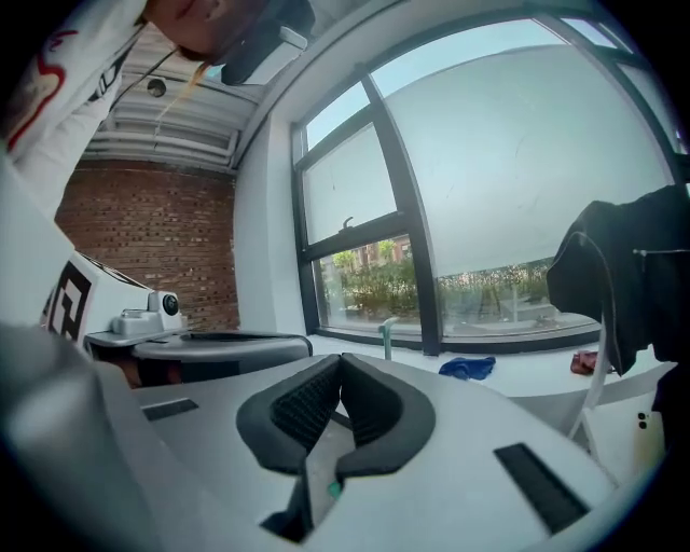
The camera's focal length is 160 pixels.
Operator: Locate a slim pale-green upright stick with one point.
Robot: (387, 345)
